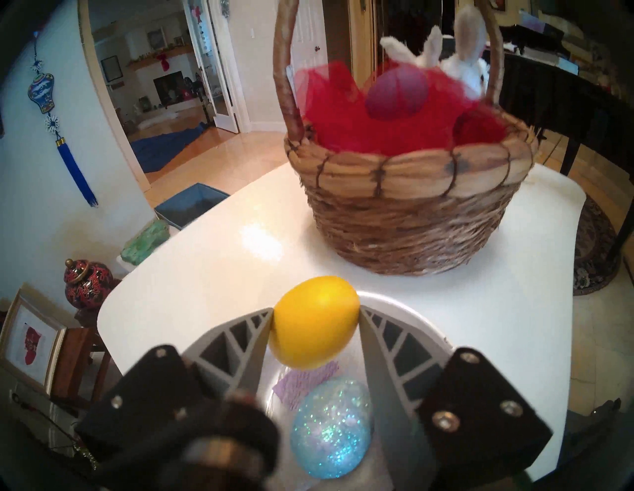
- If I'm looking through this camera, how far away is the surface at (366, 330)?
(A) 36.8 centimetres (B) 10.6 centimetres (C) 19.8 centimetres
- B
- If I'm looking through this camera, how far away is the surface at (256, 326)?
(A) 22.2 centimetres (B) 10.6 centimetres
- B
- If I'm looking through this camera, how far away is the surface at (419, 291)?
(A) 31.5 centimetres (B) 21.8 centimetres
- B
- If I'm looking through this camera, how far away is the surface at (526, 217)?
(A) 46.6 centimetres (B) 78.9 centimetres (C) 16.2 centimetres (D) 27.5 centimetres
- D
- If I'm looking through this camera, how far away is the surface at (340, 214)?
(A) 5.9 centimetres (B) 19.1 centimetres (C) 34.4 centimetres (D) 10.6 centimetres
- B
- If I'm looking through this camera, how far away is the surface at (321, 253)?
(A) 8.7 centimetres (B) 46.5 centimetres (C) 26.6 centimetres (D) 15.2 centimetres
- C
